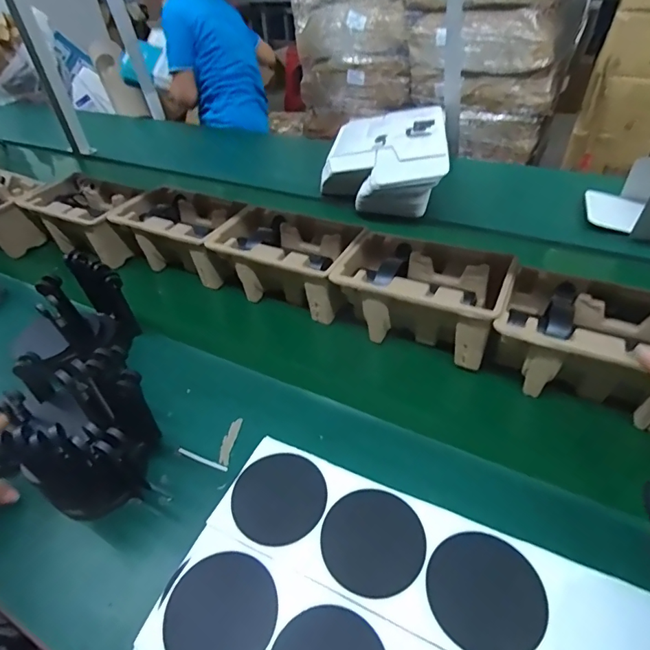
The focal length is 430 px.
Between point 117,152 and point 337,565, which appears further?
point 117,152

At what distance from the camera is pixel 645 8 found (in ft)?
4.274

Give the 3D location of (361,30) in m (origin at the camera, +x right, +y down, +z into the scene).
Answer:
(0.149, -1.194, 1.749)

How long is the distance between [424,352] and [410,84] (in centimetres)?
156.9

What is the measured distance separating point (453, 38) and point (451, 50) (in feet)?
0.140

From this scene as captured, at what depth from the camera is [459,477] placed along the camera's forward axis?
49.9 cm

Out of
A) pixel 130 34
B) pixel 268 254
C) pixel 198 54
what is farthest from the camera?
pixel 198 54

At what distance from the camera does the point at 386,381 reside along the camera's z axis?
0.643 metres

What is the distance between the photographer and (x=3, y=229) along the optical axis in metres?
0.844

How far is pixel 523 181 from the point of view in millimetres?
1083

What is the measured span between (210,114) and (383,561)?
5.409 ft

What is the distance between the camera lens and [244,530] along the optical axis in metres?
0.418

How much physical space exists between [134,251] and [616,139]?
5.173 feet

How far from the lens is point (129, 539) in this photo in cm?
46.1

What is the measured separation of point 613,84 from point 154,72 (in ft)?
5.510

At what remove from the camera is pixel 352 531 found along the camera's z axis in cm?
40.7

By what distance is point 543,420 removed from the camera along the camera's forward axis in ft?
1.727

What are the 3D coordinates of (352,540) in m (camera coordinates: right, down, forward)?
(0.025, 0.200, 0.401)

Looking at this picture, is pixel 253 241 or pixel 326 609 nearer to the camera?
pixel 326 609

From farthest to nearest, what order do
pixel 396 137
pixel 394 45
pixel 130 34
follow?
1. pixel 394 45
2. pixel 130 34
3. pixel 396 137

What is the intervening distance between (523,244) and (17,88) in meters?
2.114

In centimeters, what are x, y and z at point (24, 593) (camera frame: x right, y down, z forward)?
(-31.3, 28.0, 45.0)

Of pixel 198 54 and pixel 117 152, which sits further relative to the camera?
pixel 198 54
